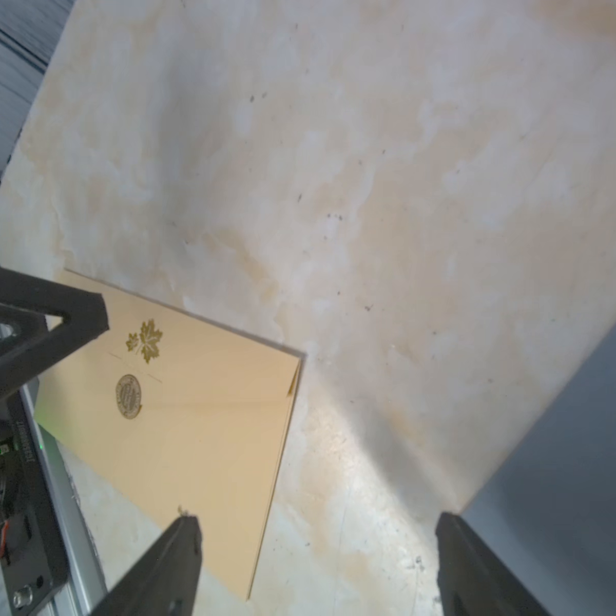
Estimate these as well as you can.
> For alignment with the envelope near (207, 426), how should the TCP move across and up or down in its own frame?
It's 5.8 cm left and 3.3 cm down in the gripper's frame.
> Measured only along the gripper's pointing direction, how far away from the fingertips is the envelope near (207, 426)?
That'd be 7.3 cm.
